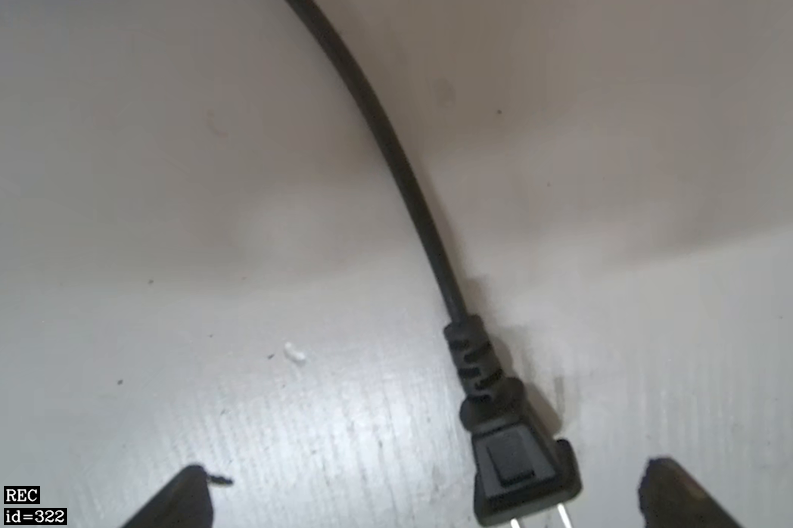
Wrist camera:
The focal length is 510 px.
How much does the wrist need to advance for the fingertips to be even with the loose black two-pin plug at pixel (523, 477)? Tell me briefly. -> About 25 millimetres.
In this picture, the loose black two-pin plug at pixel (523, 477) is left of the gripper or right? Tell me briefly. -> Right!
